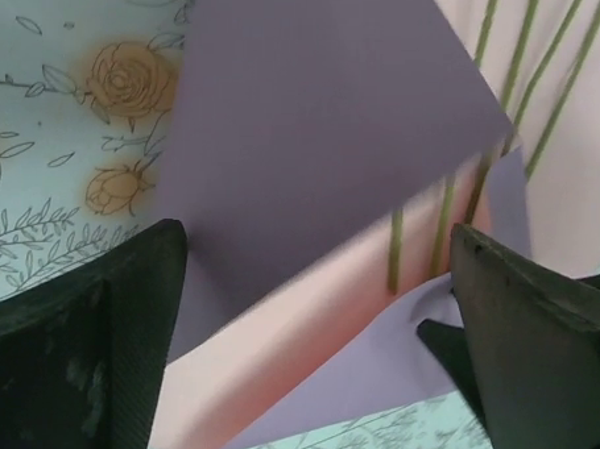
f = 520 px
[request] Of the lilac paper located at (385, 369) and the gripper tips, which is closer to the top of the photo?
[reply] The gripper tips
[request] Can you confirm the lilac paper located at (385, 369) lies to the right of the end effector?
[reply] Yes
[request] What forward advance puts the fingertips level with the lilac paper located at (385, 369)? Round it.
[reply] ~3 cm
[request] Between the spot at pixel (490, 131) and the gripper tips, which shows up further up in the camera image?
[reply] The spot at pixel (490, 131)
